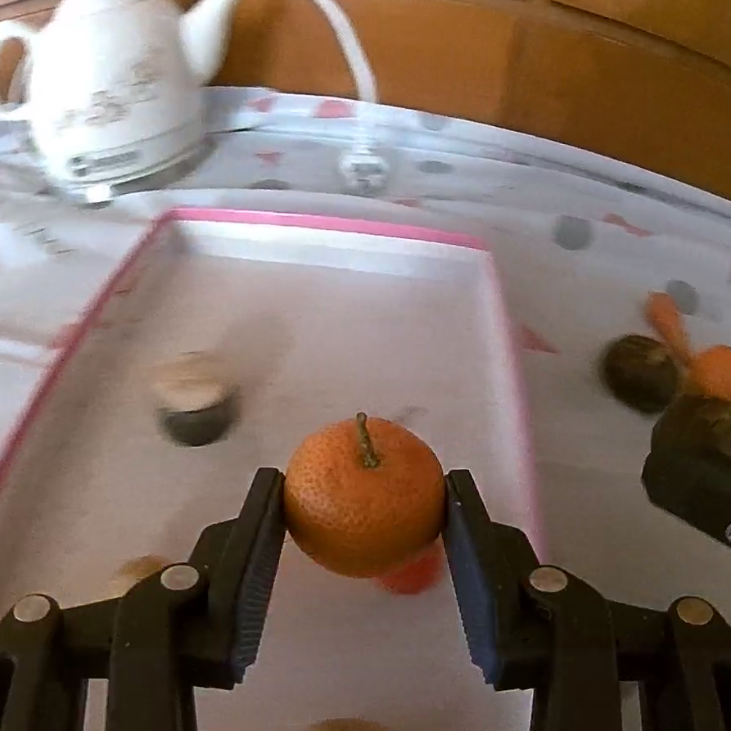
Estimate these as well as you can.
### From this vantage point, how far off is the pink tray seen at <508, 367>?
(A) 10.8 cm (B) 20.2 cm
B

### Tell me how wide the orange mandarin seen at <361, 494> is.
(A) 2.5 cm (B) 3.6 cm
B

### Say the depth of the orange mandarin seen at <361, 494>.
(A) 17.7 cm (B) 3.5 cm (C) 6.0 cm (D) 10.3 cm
D

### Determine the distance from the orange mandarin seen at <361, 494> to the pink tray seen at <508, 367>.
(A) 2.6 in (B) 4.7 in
B

